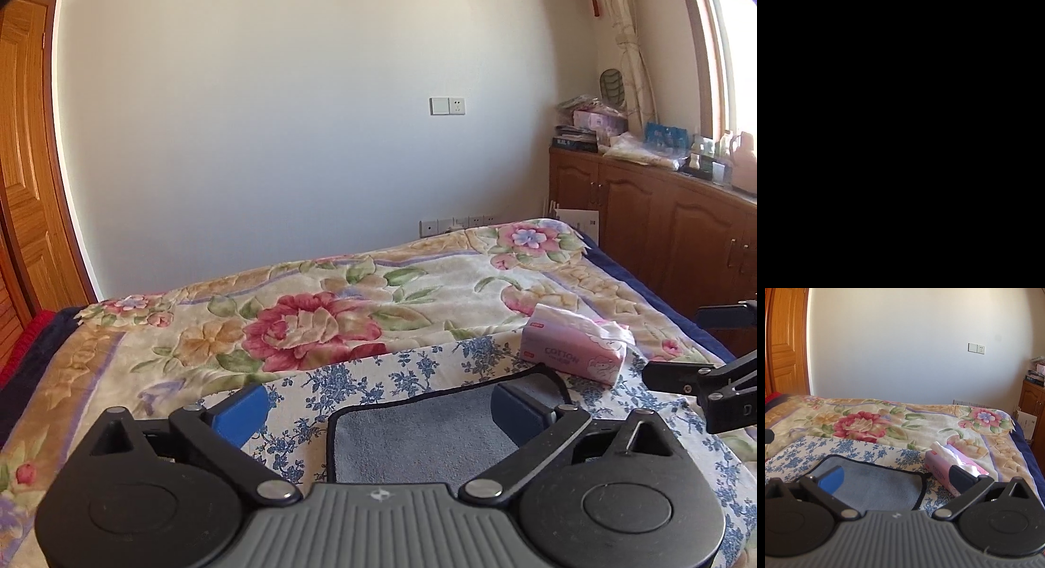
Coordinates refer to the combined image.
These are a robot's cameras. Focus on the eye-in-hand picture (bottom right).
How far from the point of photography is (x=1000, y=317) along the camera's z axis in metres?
1.078

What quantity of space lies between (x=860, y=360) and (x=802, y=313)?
105.2cm

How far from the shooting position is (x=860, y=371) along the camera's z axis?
5.295ft

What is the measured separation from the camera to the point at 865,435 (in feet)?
2.025

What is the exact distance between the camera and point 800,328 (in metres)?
1.325

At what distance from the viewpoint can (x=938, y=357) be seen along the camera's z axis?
1.419 metres

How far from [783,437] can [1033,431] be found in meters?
1.786

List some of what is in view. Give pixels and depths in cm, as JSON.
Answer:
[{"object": "wooden door", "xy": [787, 342], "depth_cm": 119.6}]

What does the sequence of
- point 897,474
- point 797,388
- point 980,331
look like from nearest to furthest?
point 897,474 → point 980,331 → point 797,388

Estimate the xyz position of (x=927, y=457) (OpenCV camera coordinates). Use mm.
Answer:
(60, 79, 418)

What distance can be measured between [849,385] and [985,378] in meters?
1.478

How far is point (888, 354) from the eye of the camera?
1.489 meters

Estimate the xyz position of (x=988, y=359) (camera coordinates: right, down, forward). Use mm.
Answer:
(828, -670, 1319)

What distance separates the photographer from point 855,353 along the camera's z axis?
5.018 ft

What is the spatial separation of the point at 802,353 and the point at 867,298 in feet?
3.324

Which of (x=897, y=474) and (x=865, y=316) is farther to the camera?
(x=865, y=316)

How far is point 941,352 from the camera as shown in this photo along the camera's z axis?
1.391 m

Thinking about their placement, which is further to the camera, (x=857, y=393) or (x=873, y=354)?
(x=857, y=393)
